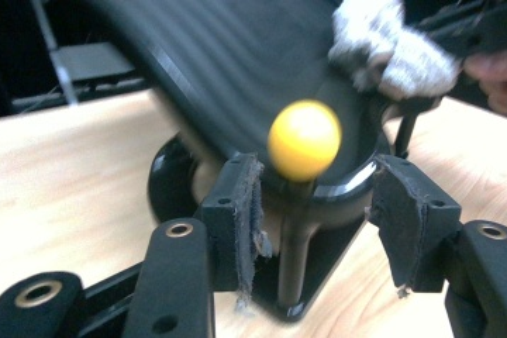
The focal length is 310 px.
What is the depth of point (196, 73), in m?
0.17
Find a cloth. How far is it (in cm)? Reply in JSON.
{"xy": [393, 59], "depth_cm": 22.4}
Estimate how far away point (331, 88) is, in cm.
23.5
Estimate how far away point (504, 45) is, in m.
0.21
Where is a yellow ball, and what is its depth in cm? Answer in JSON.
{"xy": [304, 137], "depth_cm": 12.2}
